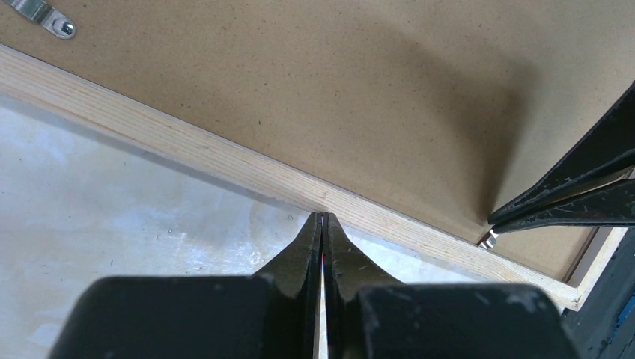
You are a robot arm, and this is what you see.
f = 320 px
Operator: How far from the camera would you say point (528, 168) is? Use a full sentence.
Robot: In this image, the depth of point (528, 168) is roughly 0.194 meters.
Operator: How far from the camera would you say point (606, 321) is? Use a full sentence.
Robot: In this image, the depth of point (606, 321) is roughly 0.272 meters.
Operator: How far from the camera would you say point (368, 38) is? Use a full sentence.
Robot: In this image, the depth of point (368, 38) is roughly 0.147 meters.
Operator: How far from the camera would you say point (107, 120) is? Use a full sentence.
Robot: In this image, the depth of point (107, 120) is roughly 0.119 meters.
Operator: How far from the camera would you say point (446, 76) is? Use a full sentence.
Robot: In this image, the depth of point (446, 76) is roughly 0.163 meters.
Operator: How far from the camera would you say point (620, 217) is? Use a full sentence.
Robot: In this image, the depth of point (620, 217) is roughly 0.125 meters.
